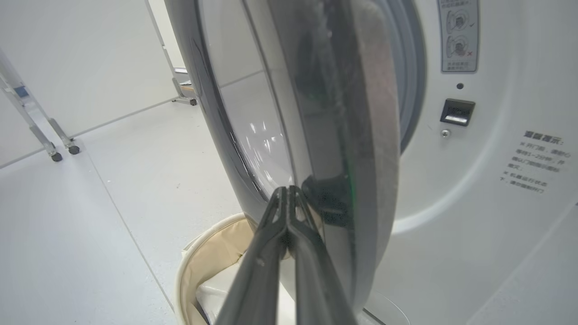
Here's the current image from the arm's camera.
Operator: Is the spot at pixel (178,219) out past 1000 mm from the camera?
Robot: No.
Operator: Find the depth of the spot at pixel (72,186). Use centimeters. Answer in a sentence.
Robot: The depth of the spot at pixel (72,186) is 103.6 cm.
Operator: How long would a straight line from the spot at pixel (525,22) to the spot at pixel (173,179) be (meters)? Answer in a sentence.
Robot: The vector from the spot at pixel (525,22) to the spot at pixel (173,179) has a length of 1.130 m.
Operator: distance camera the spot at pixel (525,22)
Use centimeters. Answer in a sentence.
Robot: The depth of the spot at pixel (525,22) is 13.5 cm.
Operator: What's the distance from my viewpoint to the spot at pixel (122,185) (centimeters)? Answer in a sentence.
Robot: Seen from the camera, the spot at pixel (122,185) lies at a depth of 100.8 cm.
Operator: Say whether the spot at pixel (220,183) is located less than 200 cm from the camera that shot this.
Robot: Yes.
